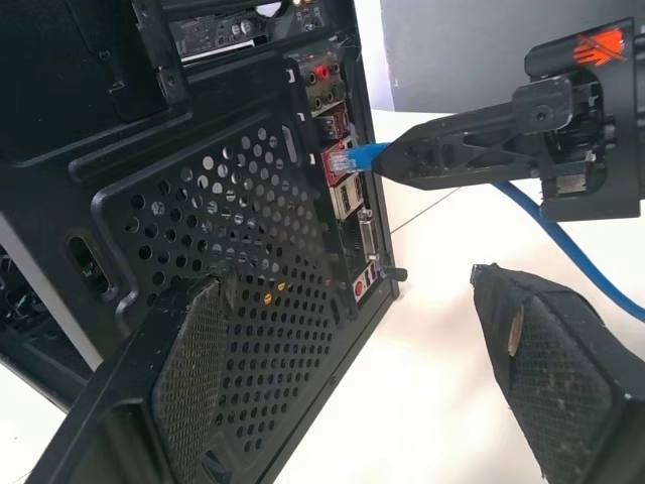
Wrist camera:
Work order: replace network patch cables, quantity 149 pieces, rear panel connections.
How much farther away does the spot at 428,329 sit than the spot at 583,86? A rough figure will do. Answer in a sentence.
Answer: The depth of the spot at 428,329 minus the depth of the spot at 583,86 comes out to 0.14 metres.
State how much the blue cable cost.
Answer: The photo can't show what the cable cost, so I can't tell.
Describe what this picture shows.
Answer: A black robotic gripper holds a blue cable by its clear connector at the port panel of a black computer case, with two dark textured gripper fingers in the foreground.
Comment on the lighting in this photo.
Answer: The scene is brightly lit, with the pale surface looking washed out in places.
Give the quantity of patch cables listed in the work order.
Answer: The work order lists 149 pieces.
